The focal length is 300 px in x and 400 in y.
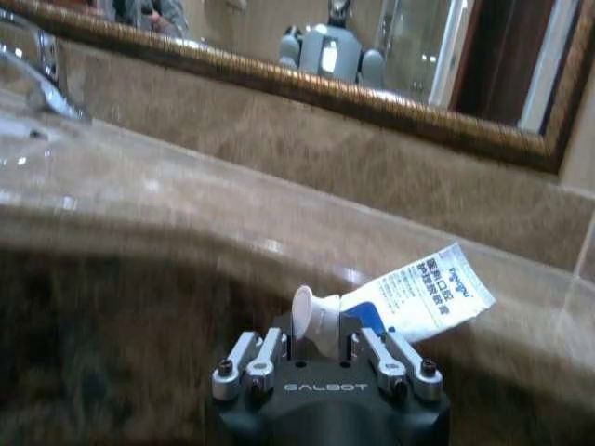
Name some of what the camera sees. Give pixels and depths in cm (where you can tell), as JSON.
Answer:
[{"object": "gold-framed mirror", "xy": [307, 87]}, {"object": "chrome faucet", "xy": [38, 74], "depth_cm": 61.4}, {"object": "beige-brown table", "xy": [186, 210]}, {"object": "small white tube", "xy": [409, 302]}]

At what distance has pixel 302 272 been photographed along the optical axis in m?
0.318

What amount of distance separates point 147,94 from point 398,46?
5.900 feet

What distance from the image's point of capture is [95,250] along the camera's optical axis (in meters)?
0.300

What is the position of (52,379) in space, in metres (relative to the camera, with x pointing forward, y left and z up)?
(0.339, 0.280, -0.127)

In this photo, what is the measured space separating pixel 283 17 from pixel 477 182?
2.025m

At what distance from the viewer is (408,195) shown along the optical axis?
2.001ft

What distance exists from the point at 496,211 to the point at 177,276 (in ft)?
1.891

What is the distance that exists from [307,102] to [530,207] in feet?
1.505

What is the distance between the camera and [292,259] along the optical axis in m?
0.321

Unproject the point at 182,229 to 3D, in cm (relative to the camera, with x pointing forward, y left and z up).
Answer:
(31.9, 12.4, 0.1)

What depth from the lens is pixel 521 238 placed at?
0.576m

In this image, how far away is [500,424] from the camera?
0.963ft

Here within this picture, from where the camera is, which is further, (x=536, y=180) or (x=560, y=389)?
(x=536, y=180)

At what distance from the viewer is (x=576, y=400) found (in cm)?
27.7

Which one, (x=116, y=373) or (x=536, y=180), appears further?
(x=536, y=180)

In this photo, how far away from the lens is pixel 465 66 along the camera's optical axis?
50.44 inches

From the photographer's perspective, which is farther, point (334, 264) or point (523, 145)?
point (523, 145)
